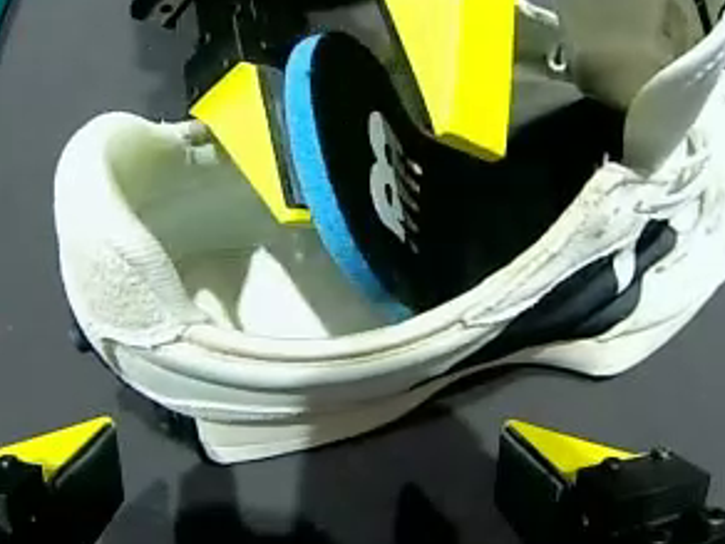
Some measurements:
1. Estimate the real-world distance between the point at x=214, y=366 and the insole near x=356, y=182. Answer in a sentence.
I'd say 4.9 centimetres.
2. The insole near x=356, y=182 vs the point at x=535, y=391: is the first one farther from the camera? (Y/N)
N
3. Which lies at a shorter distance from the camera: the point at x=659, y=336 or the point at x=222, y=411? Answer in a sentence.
I'd say the point at x=222, y=411.
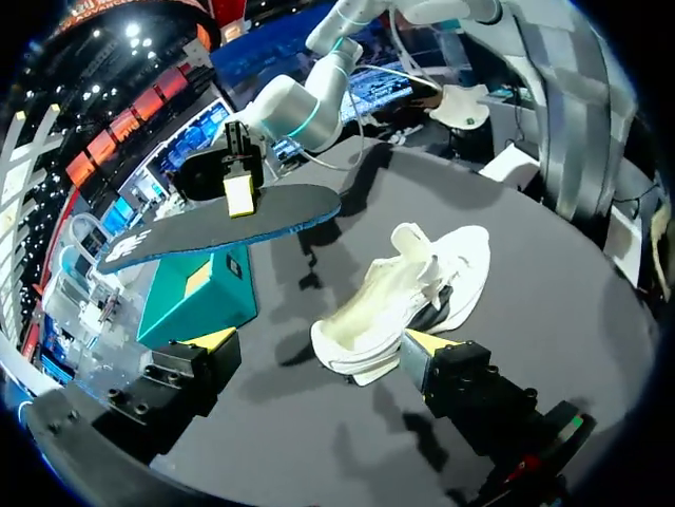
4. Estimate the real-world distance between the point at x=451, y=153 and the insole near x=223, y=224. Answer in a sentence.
I'd say 220.5 centimetres.
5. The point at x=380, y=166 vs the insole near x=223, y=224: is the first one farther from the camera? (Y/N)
Y
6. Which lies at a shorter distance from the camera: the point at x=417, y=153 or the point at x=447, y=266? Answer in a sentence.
I'd say the point at x=447, y=266.
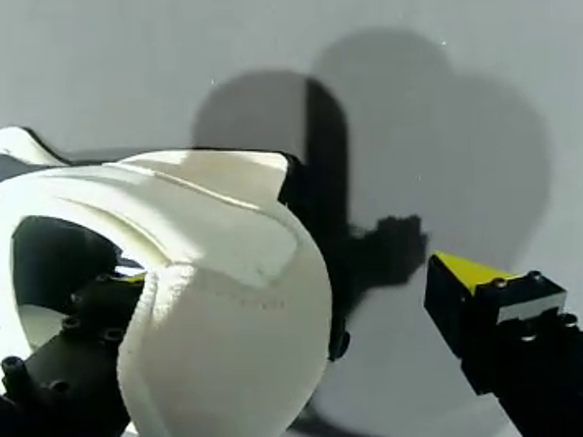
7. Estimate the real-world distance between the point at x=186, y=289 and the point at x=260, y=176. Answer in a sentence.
I'd say 7.5 centimetres.
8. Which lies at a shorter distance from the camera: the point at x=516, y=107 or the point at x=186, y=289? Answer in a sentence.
I'd say the point at x=186, y=289.
